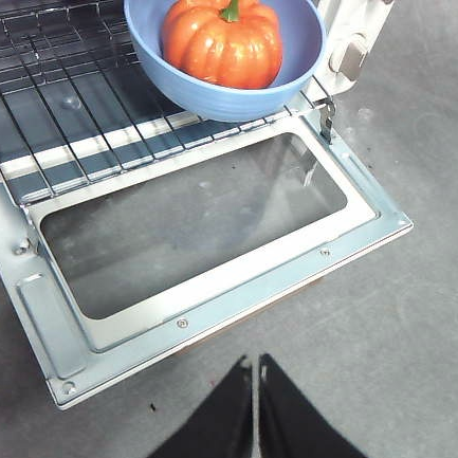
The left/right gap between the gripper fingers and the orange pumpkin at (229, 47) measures 0.7 inches left.
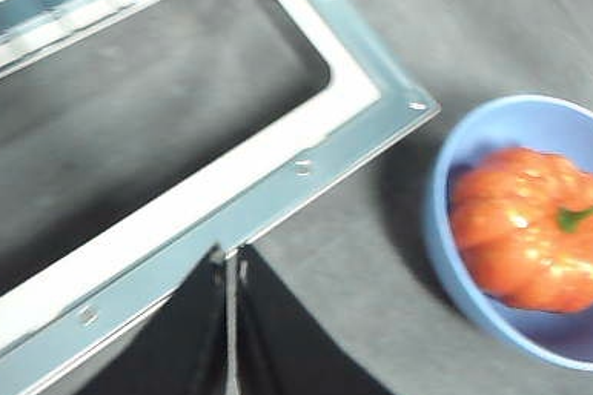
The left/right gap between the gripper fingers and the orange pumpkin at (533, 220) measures 5.9 inches right.
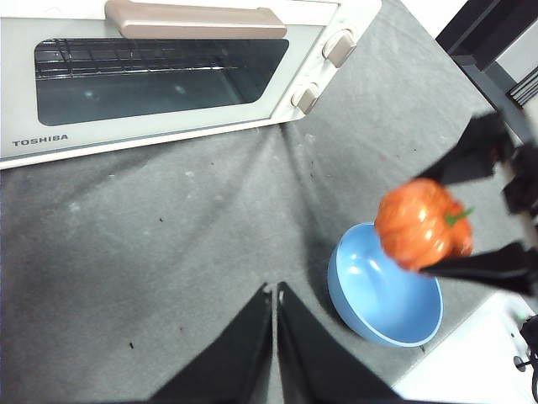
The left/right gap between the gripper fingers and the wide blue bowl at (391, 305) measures 5.4 inches right.
